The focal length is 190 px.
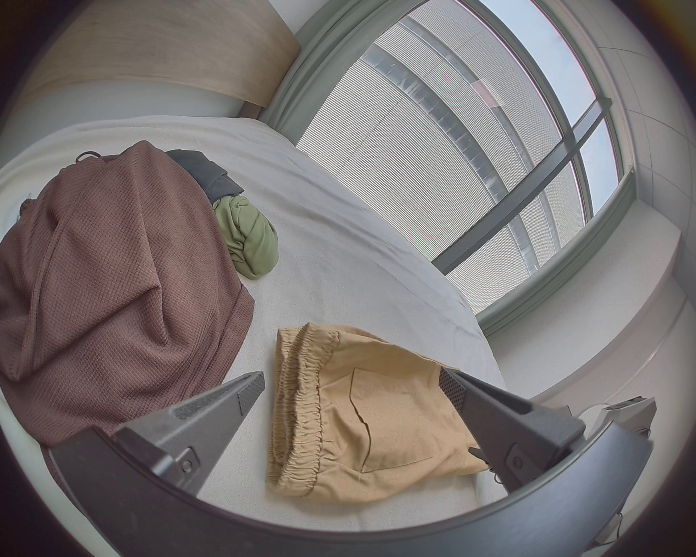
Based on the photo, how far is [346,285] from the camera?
365 millimetres

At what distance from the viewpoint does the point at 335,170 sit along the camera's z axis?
3.494ft

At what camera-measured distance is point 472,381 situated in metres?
0.068

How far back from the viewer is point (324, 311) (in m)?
0.284

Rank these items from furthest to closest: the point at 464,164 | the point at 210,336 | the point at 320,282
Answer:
the point at 464,164
the point at 320,282
the point at 210,336

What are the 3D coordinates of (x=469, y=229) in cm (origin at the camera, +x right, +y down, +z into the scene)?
(95.4, -38.7, 129.0)

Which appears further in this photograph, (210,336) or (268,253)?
(268,253)

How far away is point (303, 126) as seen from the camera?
85.2 cm

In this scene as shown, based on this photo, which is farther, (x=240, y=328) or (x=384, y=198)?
(x=384, y=198)

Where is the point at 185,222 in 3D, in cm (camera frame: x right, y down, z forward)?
(-16.9, -5.9, 15.3)

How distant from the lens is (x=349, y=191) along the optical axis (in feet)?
3.016

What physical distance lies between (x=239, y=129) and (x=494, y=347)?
2546mm

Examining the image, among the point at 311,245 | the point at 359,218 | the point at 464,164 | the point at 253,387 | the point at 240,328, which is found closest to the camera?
the point at 253,387

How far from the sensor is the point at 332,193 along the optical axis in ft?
2.313

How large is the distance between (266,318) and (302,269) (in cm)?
11.8

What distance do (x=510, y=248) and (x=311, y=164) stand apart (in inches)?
63.32

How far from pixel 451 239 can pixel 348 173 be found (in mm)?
924

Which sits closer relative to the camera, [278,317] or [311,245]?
[278,317]

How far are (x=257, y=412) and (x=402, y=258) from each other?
722mm

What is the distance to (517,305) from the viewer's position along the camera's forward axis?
55.21 inches

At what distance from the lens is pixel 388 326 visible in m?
0.372

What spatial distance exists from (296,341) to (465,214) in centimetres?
149.8

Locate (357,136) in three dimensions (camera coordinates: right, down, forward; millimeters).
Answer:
(54, -842, 941)
